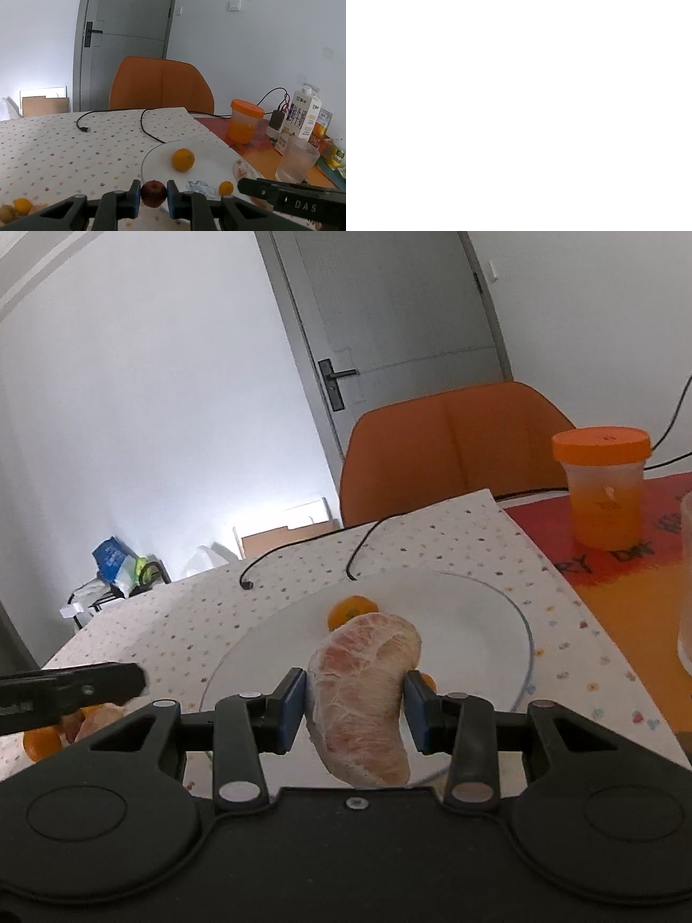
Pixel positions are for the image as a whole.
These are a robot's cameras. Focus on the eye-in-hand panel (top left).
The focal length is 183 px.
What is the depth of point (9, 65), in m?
1.097
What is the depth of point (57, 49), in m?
1.244
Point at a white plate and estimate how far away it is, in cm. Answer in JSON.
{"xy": [210, 154], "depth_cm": 34.1}
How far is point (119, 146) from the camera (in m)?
0.364
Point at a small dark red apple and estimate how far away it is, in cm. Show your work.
Position in the image: (153, 193)
Edges: (151, 180), (155, 208)
Size in the image = sqrt((155 - 151)^2 + (208 - 180)^2) = 28 px
Physical size: about 2.2 cm
Distance = focal length * physical size / size in the image = 183 * 2.2 / 28 = 14.4 cm
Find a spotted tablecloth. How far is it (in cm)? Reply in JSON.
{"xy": [42, 154], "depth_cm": 29.7}
